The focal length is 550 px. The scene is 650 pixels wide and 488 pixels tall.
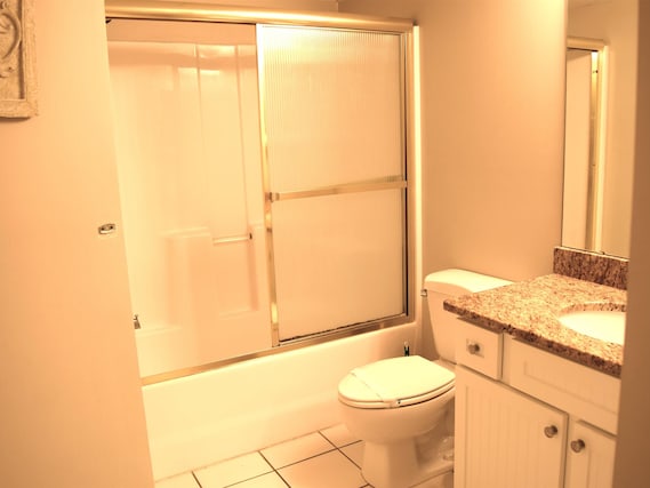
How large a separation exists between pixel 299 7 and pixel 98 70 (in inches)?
65.2

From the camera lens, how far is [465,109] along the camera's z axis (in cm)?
251

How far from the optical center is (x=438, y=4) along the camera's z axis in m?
2.59

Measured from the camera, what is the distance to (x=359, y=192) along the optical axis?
280cm

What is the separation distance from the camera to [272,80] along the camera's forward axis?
2.48 m

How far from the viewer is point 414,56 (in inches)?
109

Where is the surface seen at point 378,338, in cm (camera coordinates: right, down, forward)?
(28, 50, 290)

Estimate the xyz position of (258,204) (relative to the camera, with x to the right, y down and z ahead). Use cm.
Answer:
(-42, -26, 353)

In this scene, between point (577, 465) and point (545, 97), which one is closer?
point (577, 465)

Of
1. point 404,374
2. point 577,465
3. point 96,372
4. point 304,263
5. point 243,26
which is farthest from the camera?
point 243,26

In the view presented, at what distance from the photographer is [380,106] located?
2.79 meters

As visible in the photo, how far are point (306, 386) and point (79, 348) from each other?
3.99 ft

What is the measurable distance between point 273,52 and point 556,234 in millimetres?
1439

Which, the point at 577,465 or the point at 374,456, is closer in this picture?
the point at 577,465

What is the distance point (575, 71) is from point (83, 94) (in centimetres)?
168

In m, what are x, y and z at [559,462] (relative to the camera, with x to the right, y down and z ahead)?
(0.62, 0.58, 1.45)

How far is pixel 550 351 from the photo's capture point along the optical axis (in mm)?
1451

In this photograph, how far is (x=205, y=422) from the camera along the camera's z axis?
248 centimetres

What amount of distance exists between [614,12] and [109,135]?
171cm

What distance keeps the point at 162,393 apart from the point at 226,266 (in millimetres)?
1232

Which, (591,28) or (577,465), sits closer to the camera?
(577,465)

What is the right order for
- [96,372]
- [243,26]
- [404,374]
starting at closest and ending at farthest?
[96,372] < [404,374] < [243,26]

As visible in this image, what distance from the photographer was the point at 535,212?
2.24 meters
